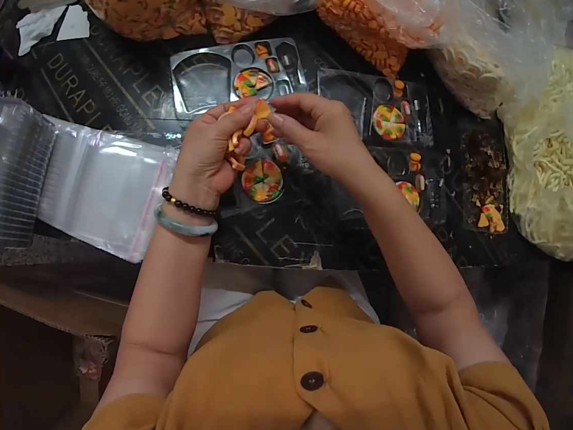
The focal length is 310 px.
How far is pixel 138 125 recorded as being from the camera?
40.5 centimetres

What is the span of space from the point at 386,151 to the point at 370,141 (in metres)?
0.03

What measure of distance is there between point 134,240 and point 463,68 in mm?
561

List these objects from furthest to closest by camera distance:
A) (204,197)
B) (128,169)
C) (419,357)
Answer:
1. (128,169)
2. (204,197)
3. (419,357)

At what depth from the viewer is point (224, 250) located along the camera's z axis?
1.355 feet

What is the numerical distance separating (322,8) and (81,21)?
0.44 metres

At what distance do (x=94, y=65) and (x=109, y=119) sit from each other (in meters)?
0.12

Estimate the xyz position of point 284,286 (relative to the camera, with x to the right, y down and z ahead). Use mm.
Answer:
(-1, 122, 525)

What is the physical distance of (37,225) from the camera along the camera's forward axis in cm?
36.8

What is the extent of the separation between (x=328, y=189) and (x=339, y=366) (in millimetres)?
249

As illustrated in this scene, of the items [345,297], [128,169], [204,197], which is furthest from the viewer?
[345,297]

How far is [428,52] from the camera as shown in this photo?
1.541ft

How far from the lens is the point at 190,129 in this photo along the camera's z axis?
1.034 feet

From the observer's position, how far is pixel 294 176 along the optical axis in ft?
1.41

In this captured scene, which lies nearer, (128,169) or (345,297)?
(128,169)

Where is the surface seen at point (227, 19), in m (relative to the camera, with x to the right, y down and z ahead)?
(-0.084, -0.298, 0.404)

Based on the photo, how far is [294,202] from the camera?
43.1 cm

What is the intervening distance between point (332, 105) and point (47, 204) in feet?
1.39

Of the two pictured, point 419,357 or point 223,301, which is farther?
point 223,301

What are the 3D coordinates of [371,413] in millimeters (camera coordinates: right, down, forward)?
(70, 154, 201)

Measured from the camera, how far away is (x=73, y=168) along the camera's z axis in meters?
0.38

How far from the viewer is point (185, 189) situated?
0.30m
